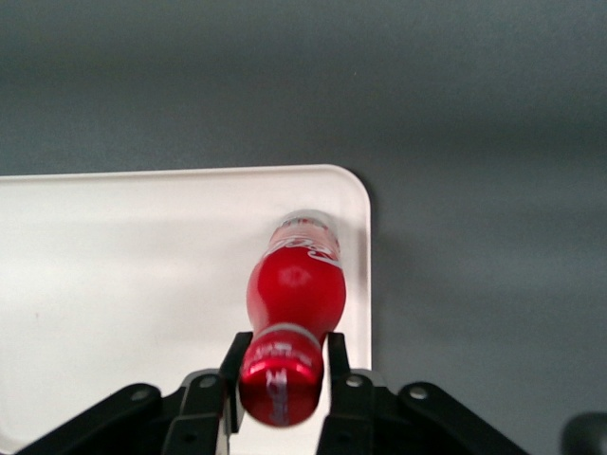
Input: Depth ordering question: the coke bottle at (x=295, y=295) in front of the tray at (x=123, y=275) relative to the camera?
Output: yes
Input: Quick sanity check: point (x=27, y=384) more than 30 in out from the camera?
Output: no
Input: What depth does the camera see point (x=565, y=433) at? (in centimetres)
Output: Depth: 29.9 cm.
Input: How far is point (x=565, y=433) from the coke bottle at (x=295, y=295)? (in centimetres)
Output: Around 29.3 cm.
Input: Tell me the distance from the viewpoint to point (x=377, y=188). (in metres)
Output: Point (x=377, y=188) sits about 0.288 m away.
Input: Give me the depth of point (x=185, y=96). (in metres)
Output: The camera is 0.294 m from point (x=185, y=96).
